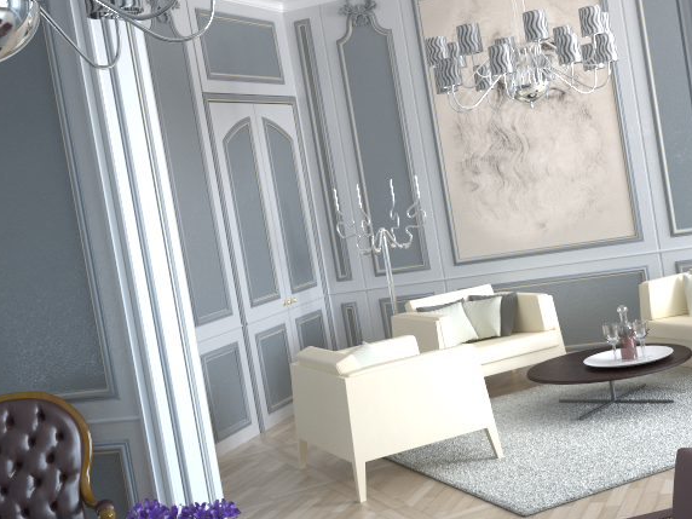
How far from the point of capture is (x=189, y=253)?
6.12 m

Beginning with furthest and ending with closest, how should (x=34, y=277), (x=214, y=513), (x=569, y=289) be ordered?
(x=569, y=289) > (x=34, y=277) > (x=214, y=513)

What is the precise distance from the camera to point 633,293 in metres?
6.78

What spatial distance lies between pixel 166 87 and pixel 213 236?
0.90m

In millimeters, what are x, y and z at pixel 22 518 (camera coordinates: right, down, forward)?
(-1097, 882, 3819)

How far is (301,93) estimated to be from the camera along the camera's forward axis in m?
7.56

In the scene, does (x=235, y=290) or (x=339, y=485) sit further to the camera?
(x=235, y=290)

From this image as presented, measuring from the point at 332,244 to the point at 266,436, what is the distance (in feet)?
5.43

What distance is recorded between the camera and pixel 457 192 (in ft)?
23.6

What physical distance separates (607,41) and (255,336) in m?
2.80

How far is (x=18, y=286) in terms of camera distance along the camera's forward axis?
4108mm

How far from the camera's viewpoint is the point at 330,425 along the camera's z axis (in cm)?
498

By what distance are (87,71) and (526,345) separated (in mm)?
3316

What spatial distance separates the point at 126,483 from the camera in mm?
4000

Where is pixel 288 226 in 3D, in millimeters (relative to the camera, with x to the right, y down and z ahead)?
(-379, -220, 7237)

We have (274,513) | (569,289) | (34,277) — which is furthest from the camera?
(569,289)

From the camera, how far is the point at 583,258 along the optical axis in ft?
22.6

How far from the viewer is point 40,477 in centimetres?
386

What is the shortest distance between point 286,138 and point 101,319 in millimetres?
3586

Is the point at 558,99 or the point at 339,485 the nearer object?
the point at 339,485

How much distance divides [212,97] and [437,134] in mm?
1561

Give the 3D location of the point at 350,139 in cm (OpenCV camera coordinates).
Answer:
(3, -83, 745)

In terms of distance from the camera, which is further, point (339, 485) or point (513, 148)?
point (513, 148)
